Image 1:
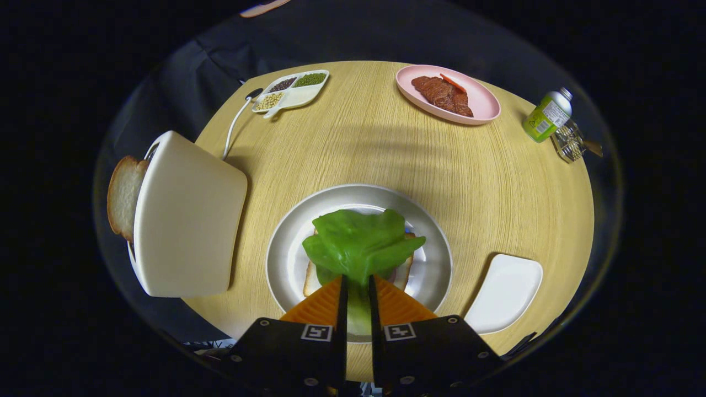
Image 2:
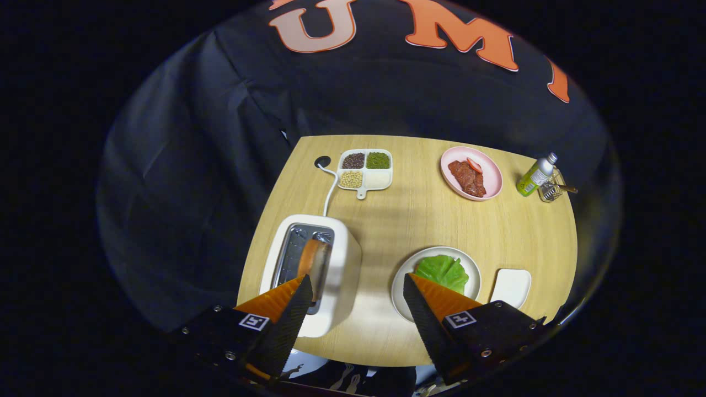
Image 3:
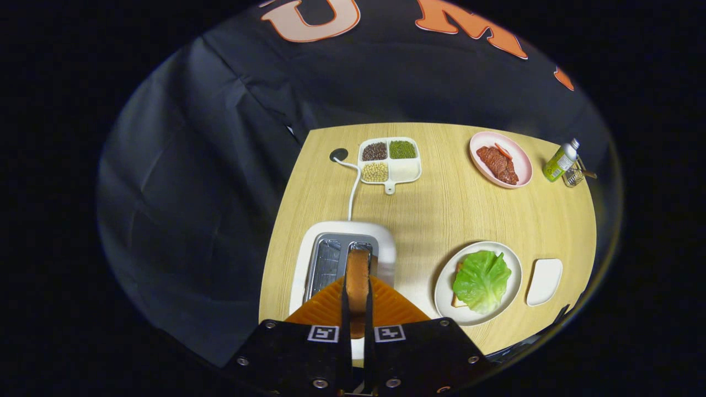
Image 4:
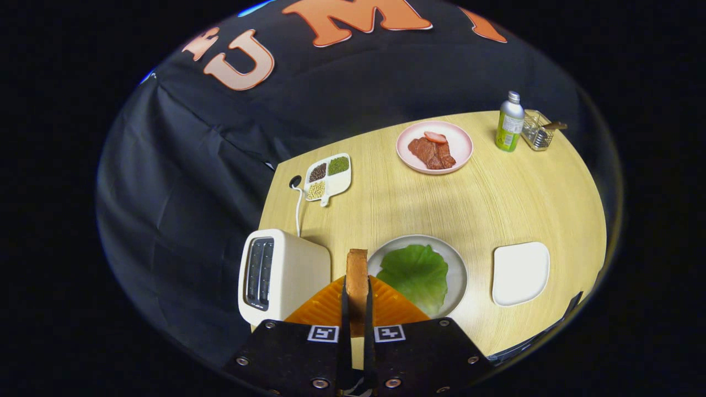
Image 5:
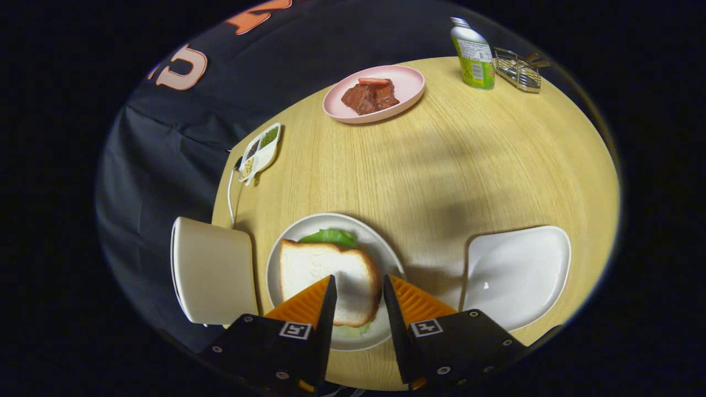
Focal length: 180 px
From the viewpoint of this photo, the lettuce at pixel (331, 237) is two hundred three millimetres away.
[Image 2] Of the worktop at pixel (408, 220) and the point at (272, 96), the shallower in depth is the worktop at pixel (408, 220).
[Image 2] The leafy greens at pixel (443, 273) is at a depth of three hundred twenty-three millimetres.
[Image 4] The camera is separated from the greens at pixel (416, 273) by two hundred eighty-eight millimetres.
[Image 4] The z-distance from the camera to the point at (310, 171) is five hundred eighty-nine millimetres.
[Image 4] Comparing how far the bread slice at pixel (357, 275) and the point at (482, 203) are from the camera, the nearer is the bread slice at pixel (357, 275).
